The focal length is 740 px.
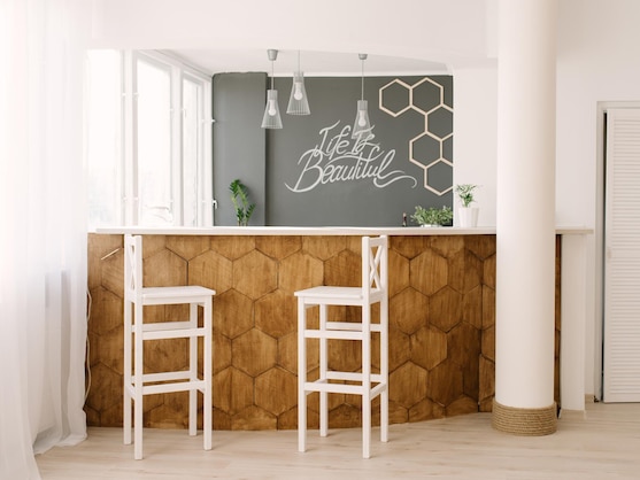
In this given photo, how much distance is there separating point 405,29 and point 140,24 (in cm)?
160

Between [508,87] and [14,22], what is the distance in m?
2.49

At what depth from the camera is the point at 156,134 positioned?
5987mm

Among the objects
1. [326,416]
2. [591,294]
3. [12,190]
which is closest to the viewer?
[12,190]

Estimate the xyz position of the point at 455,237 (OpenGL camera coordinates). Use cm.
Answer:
(79, 2, -430)

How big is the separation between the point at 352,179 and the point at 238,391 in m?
3.43

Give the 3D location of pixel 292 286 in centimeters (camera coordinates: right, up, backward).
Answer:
(-15, -25, -401)

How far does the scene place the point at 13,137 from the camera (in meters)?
3.27

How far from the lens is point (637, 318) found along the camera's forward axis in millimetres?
4779

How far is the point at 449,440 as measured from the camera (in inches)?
152

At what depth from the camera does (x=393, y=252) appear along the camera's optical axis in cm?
412

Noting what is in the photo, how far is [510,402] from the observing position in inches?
158

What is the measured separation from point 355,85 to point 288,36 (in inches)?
106

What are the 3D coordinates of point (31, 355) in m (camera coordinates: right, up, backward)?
(-1.36, -0.55, -3.51)

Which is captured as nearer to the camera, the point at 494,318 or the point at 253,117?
the point at 494,318

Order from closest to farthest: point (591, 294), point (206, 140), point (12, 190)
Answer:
point (12, 190) < point (591, 294) < point (206, 140)

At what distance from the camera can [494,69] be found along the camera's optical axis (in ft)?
16.6

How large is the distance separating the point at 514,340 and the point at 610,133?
1671mm

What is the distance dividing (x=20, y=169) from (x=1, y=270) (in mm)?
468

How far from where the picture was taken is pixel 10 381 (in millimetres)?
3114

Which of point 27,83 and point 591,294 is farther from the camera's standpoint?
point 591,294

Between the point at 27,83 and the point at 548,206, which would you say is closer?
the point at 27,83

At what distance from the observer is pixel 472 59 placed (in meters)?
4.77
